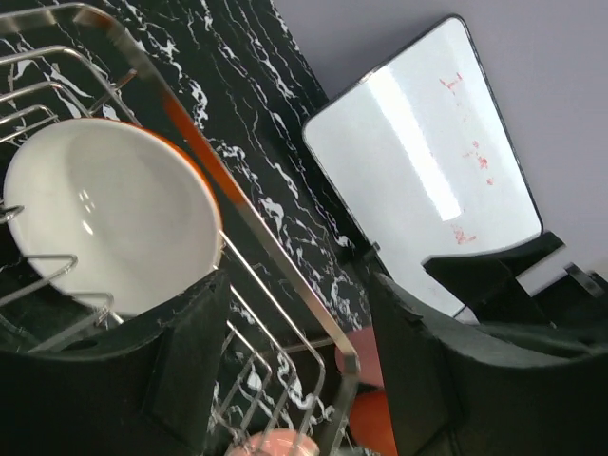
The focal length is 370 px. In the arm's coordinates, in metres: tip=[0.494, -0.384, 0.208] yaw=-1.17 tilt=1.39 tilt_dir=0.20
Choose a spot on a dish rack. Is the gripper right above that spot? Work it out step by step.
Dish rack: pixel (17, 23)
Spot straight below the gripper: (100, 329)
Error right in the image ≈ -0.109 m
Error up in the image ≈ 0.110 m
Image right, in the arm's axes = (cos(yaw), sin(yaw)) = (cos(-1.17), sin(-1.17)) = (0.390, -0.921)
Image up, in the arm's axes = (-sin(yaw), cos(yaw)) = (0.921, 0.390)
Move = error right × image right + error up × image up = -0.109 × (0.390, -0.921) + 0.110 × (0.921, 0.390) = (0.059, 0.143) m
New position = tip + move = (0.494, -0.384) + (0.059, 0.143) = (0.553, -0.241) m
Distance to move = √(0.059² + 0.143²) = 0.155 m
Lined up (within 0.02 m)? 0.155 ≥ 0.02, so no
